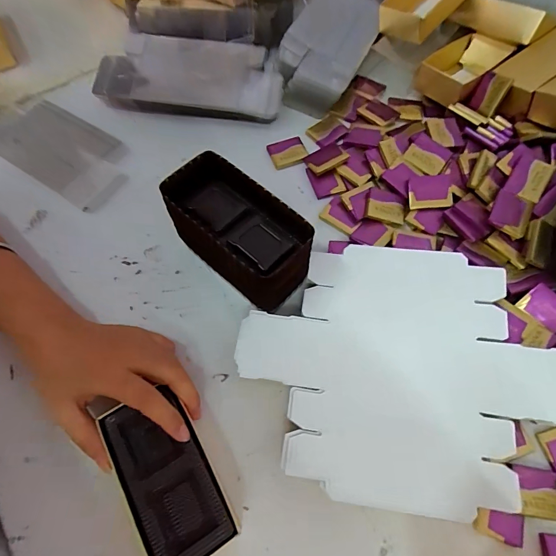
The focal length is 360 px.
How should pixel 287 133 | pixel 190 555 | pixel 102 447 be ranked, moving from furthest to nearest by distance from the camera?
pixel 287 133 → pixel 102 447 → pixel 190 555

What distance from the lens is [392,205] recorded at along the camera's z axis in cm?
35.6

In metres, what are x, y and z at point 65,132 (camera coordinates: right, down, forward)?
(-0.245, -0.168, 0.417)

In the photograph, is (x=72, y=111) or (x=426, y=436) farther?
(x=72, y=111)

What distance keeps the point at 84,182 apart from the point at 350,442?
363 millimetres

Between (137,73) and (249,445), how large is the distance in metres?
0.421

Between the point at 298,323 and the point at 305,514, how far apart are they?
140 millimetres

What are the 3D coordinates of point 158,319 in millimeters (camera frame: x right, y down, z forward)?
(-107, 37, 325)

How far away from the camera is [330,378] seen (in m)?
0.281

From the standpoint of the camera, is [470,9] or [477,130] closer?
[477,130]

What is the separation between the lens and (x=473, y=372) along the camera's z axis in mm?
275

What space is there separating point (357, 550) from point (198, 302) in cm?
22.7

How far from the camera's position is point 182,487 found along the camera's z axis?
0.796 ft

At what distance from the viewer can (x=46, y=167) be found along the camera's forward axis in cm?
39.3

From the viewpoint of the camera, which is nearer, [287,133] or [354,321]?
[354,321]

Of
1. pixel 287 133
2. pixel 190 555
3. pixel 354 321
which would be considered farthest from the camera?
pixel 287 133

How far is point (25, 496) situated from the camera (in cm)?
26.9

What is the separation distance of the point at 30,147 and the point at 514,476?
0.545m

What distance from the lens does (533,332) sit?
0.296 m

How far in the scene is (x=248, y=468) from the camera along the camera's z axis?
278mm

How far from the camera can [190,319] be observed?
12.89 inches

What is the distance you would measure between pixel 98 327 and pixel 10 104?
325 millimetres

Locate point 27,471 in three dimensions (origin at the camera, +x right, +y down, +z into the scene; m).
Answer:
(-0.190, 0.147, 0.275)
